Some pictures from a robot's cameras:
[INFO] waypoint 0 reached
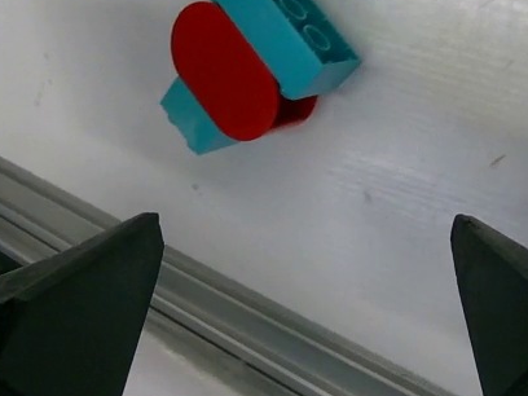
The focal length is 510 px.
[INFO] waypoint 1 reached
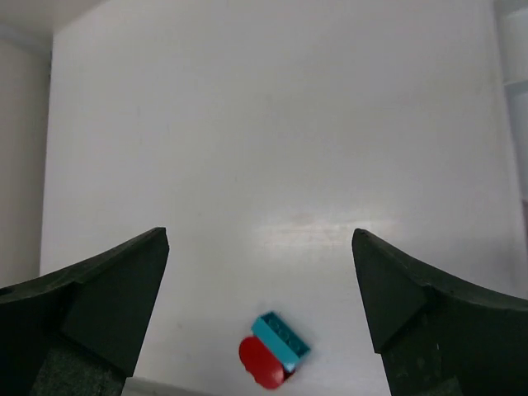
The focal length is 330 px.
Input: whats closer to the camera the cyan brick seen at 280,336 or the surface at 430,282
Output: surface at 430,282
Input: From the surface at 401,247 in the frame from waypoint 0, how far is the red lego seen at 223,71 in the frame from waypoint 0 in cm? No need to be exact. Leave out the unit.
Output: 11
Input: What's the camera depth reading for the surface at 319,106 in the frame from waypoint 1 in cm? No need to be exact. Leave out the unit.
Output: 39
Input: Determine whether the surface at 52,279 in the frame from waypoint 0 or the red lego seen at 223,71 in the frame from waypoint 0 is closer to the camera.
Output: surface at 52,279 in the frame from waypoint 0
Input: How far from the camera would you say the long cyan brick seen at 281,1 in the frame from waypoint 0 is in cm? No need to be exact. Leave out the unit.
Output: 19
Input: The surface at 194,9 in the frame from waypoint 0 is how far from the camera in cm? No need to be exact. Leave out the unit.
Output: 21
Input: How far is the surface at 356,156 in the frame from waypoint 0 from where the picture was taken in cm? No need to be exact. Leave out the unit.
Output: 22
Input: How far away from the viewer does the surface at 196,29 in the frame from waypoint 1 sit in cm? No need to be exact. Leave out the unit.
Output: 50
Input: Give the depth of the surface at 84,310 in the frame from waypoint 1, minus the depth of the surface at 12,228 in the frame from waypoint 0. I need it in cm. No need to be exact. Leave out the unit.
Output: -35
